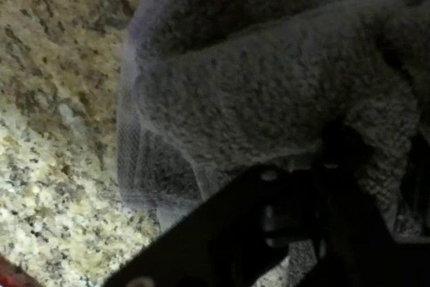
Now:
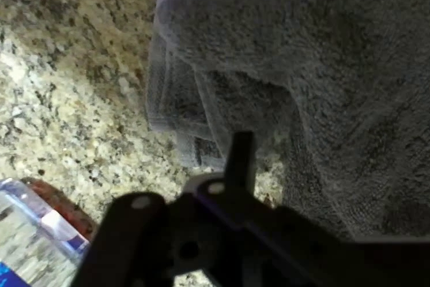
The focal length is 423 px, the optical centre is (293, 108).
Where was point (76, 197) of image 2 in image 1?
[17, 256]
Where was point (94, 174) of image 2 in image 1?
[37, 227]
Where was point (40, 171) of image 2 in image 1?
out of view
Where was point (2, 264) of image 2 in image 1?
out of view
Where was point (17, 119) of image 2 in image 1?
out of view
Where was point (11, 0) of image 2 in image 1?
out of view
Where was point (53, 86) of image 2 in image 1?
out of view
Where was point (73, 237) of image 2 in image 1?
out of view
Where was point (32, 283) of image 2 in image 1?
out of view
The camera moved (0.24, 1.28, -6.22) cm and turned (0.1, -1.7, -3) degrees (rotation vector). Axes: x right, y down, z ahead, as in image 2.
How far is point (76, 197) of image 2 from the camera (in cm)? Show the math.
Match in image 1: (17, 256)
Lens distortion: small
Corrected for the turn = (17, 256) rotated by (-0.1, 1.7, 3) degrees = (27, 240)
Shift in x = 27 - 76 = -49 px
Pixels from centre = 27 - 293 = -266 px
Depth = (focal length · move right - pixels from centre · move ahead) / shift = (423 · 0.24 - (-266) · (-6.22)) / (-49) = (101.52 - 1654.52) / (-49) = -1553 / (-49) = 31.7 cm
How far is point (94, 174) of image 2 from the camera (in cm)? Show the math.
Match in image 1: (37, 227)
Lens distortion: small
Corrected for the turn = (37, 227) rotated by (-0.1, 1.7, 3) degrees = (48, 213)
Shift in x = 48 - 94 = -46 px
Pixels from centre = 48 - 293 = -245 px
Depth = (focal length · move right - pixels from centre · move ahead) / shift = (423 · 0.24 - (-245) · (-6.22)) / (-46) = (101.52 - 1523.9) / (-46) = -1422.38 / (-46) = 30.9 cm
